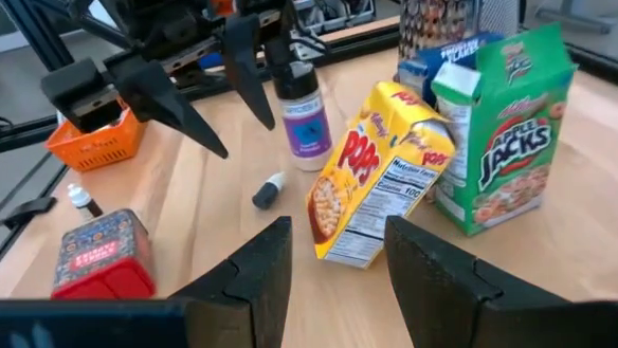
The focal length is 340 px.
Question: Range to the small dark bottle at [267, 195] (inches)? Round it. Tell me briefly.
Answer: Roughly 14 inches.

Question: Range to the spot at pixel [347, 340] (inches)? Round it. Tell me briefly.
Answer: 9 inches from the camera.

Question: How far apart, point to point, are the spot at pixel [611, 157] and the small dark bottle at [267, 195] (inches)? Round it. Tell me briefly.
Answer: Looks like 13 inches.

Question: camera to the spot at pixel [541, 6] longer than camera to the green box at [498, 127]?
Answer: yes

Question: Could you estimate how far the spot at pixel [555, 4] is from the camera (inches)? Round it. Answer in a sentence.
Answer: The spot at pixel [555, 4] sits about 108 inches away.

Question: What is the distance between the camera and the spot at pixel [304, 17] (inches)? Round it. Tell me briefly.
Answer: 81 inches from the camera.

